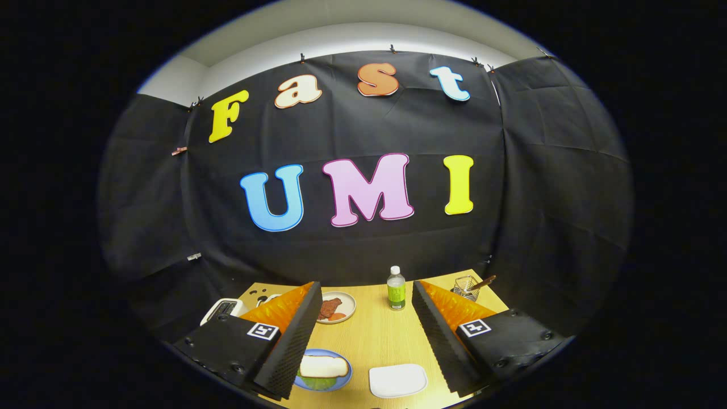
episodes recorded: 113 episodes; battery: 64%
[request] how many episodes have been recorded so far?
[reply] 113 episodes
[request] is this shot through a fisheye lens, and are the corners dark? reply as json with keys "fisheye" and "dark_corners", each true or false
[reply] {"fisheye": true, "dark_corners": true}
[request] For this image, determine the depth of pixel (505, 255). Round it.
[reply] 0.78 m
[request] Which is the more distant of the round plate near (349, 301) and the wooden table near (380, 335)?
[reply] The round plate
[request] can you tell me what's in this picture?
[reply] a fisheye view of two gripper fingers over a table with dishes and a small bottle, in front of a black cloth backdrop with colourful letters spelling "fast umi".
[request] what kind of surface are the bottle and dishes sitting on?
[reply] they're on a light wood-coloured table.
